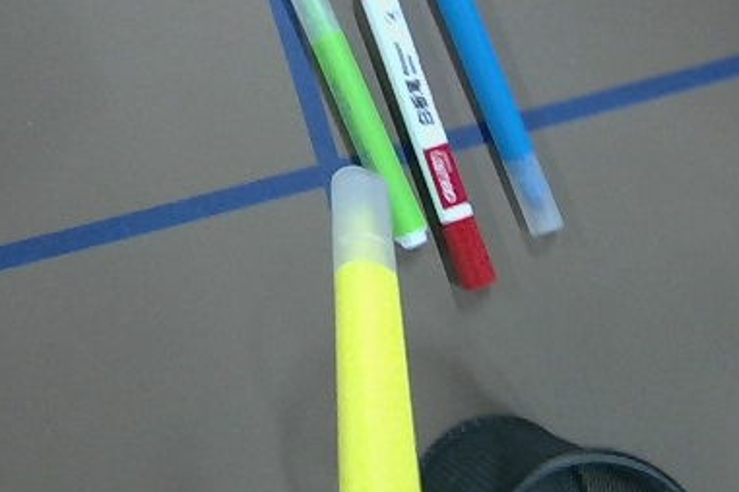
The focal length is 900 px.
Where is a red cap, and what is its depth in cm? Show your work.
Location: (474, 270)
Opposite edges: (458, 221), (480, 287)
Span in pixels = sqrt((480 - 458)^2 + (287 - 221)^2) = 70 px
Physical span: about 3.0 cm
Distance from the camera = focal length * physical span / span in pixels = 900 * 3.0 / 70 = 38.6 cm
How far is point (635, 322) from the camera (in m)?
0.410
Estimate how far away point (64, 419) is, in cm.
37.0
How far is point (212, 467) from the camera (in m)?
0.376
